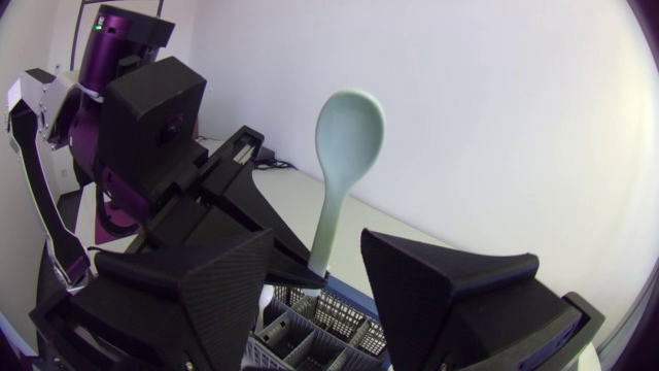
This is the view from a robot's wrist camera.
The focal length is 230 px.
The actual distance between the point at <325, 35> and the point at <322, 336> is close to 39.9in.
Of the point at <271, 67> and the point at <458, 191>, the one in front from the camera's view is the point at <458, 191>.
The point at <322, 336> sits 10.2in from the camera.
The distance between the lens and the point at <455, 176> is 25.5in.
